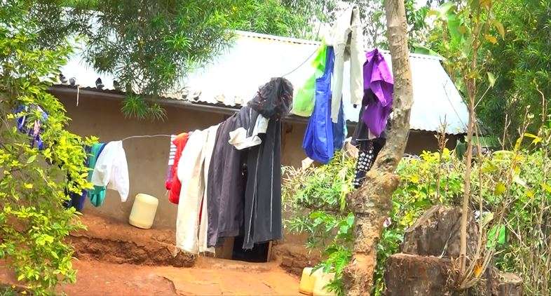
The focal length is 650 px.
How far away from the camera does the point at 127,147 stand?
9.41m

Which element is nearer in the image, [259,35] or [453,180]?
[453,180]

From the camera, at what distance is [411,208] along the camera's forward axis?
5145 millimetres

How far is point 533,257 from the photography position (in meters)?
5.07

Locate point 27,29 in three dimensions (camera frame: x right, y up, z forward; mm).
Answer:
(-2163, 1031, 5645)

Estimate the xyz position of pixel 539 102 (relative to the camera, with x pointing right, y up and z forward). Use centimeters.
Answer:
(318, 54, 778)

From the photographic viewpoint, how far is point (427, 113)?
9.60 meters

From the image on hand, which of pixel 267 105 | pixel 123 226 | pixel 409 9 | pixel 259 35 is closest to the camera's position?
pixel 267 105

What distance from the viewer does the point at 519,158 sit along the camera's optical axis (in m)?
4.12

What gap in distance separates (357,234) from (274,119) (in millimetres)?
1480

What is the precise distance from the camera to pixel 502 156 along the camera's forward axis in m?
5.00

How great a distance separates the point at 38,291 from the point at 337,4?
14777 mm

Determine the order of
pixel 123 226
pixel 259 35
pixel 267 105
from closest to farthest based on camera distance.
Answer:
pixel 267 105
pixel 123 226
pixel 259 35

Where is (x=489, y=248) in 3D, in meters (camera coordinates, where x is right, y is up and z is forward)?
(1.33, -0.62, 4.01)

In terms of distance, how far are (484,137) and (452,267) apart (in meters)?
5.51

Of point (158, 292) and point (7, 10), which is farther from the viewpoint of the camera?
point (158, 292)

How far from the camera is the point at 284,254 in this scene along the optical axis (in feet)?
31.2

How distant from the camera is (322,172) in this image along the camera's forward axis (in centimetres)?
586

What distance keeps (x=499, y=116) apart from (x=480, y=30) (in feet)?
18.0

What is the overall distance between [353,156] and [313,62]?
1.53m

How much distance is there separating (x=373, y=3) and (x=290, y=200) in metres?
13.9

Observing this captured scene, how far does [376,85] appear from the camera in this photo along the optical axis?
188 inches

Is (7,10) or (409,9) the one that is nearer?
(7,10)
